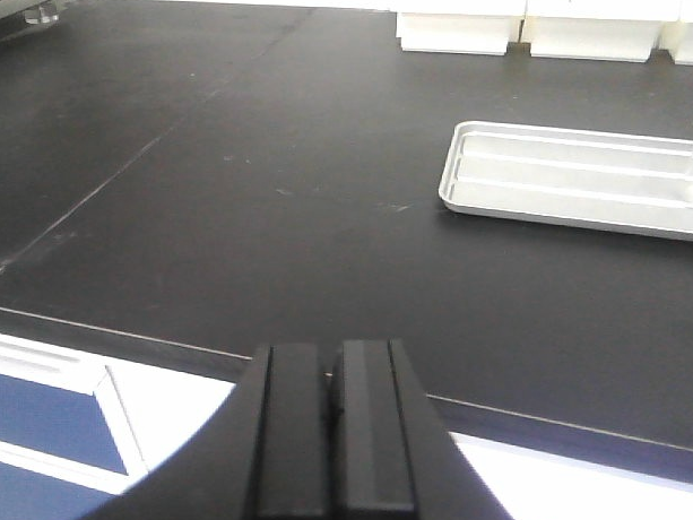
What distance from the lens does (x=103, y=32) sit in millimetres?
806

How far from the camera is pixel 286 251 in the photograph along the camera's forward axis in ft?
1.22

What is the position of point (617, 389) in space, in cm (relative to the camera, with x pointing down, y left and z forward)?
(6.3, -13.2, 28.0)

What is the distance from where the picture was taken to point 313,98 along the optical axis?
0.58m

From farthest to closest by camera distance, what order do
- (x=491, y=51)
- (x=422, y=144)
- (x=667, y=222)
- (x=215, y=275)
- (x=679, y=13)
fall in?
(x=491, y=51) > (x=679, y=13) > (x=422, y=144) > (x=667, y=222) > (x=215, y=275)

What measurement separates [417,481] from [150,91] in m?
0.62

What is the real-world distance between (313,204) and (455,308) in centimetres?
14.5

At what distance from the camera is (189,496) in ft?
0.23

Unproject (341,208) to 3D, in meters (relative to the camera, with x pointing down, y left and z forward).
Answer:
(-0.038, 0.003, 0.412)

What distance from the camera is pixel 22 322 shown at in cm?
33.6

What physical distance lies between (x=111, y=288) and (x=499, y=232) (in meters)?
0.26

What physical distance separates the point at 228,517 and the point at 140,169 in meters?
0.45

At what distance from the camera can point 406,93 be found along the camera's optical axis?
0.59 meters

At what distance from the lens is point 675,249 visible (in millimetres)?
364

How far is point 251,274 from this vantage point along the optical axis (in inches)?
13.93

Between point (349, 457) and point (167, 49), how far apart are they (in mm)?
764

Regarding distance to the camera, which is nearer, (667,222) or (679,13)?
(667,222)

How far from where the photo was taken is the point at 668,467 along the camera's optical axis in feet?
0.86

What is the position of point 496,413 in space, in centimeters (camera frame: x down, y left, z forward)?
(7.4, -7.2, 27.3)

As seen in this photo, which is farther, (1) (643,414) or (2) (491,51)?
(2) (491,51)

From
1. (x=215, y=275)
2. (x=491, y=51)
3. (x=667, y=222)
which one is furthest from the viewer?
(x=491, y=51)

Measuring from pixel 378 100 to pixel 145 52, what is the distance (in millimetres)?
353
